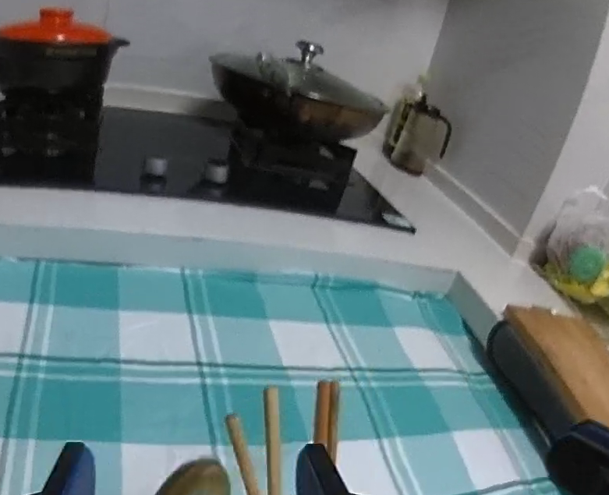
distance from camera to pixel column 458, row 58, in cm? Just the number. 107.0
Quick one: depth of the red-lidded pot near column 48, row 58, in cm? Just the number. 58.7
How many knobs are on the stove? There are two knobs visible on the stove.
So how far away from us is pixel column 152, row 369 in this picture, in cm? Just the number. 42.1
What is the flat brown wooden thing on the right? A cutting board
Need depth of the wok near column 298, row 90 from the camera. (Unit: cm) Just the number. 69.2
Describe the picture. A kitchen counter with cookware on a black stove, and a teal and white checked cloth in front with wooden sticks standing near the gripper.
